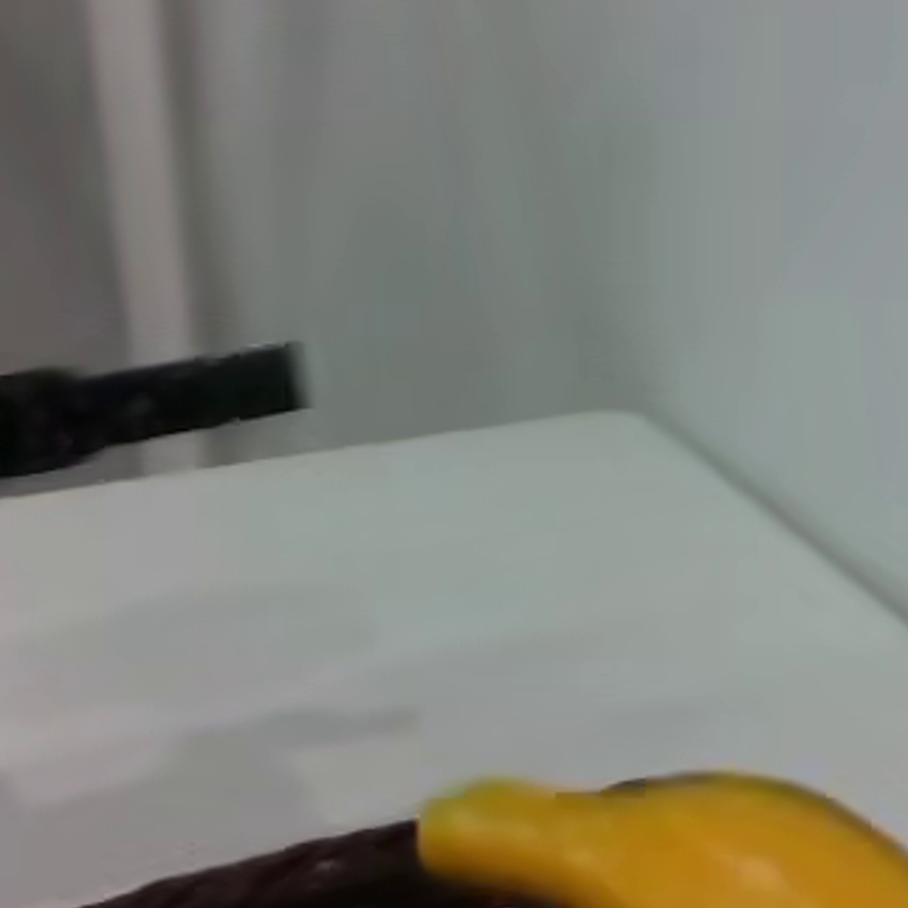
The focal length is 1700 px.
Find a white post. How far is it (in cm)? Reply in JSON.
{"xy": [119, 71], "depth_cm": 131.5}
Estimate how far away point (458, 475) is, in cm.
85.2
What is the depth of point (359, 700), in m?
0.67
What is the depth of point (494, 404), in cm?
111.4
